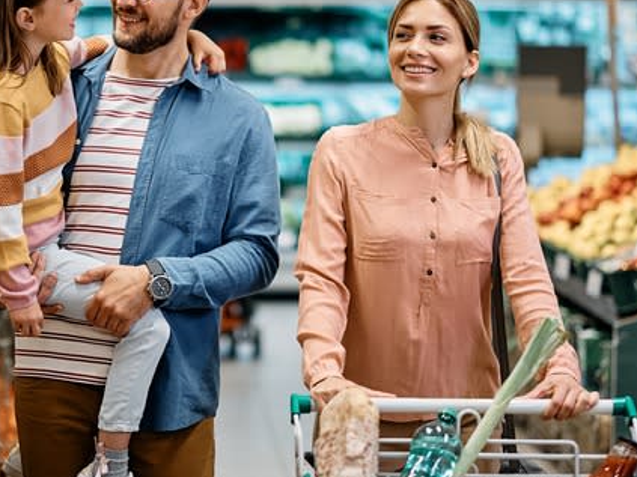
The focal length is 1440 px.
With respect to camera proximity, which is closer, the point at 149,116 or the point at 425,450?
the point at 425,450

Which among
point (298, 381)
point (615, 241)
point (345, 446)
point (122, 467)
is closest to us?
point (345, 446)

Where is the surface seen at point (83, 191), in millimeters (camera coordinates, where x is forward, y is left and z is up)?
(2780, 457, 91)

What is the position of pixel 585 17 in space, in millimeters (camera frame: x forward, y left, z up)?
(11197, -2057, 1710)

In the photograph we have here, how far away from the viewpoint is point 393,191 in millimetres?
2927

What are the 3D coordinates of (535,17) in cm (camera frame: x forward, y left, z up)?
(1134, -170, 173)

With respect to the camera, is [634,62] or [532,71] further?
[634,62]

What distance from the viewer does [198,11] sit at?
281 centimetres

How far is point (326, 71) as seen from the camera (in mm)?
11231

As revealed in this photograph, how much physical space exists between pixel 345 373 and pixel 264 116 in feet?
1.87

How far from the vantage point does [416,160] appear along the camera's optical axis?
2.94 meters

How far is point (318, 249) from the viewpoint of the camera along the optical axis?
2883mm

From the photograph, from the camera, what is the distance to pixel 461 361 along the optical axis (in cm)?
297

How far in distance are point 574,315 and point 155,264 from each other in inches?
160

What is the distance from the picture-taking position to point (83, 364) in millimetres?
2745

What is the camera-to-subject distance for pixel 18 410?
2.79 m

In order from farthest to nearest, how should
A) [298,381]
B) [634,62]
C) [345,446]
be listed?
[634,62] → [298,381] → [345,446]

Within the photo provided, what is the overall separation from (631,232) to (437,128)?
3.93m

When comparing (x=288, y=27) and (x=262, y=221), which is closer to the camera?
(x=262, y=221)

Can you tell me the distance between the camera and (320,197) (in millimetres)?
2923

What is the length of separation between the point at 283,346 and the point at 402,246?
6.84 m

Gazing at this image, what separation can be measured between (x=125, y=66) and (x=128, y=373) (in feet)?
2.04

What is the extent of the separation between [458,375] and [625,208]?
4.10 m
